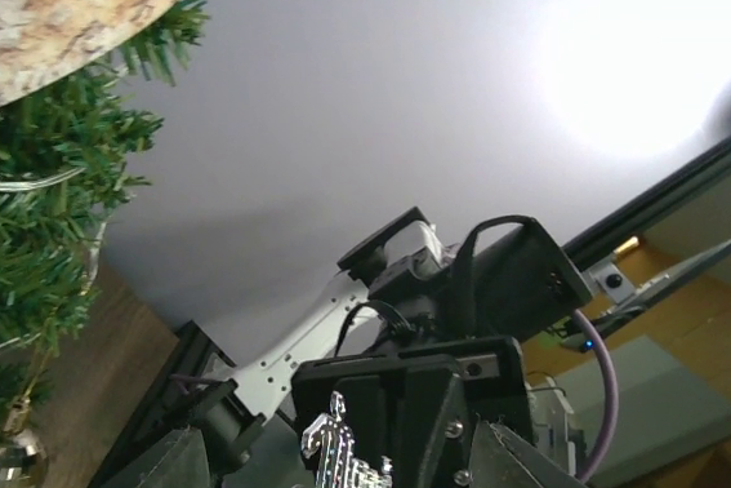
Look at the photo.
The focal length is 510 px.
If a lamp at the camera lit two equally pale objects, which would get more light, the gold bauble seen at [3, 479] or the wooden heart seen at [40, 16]?
A. the wooden heart B. the gold bauble
A. the wooden heart
If depth keying removed only the more distant of the gold bauble seen at [3, 479] and the wooden heart seen at [40, 16], would the wooden heart seen at [40, 16] stay in the picture?
A. no B. yes
B. yes
Seen from the camera, to align the gripper with the wooden heart seen at [40, 16], should I move the gripper left or right?
A. left B. right
A. left
If you read the image row by row starting at the bottom edge, which of the wooden heart seen at [40, 16] or the gold bauble seen at [3, 479] comes up first?
A. the gold bauble B. the wooden heart
A. the gold bauble
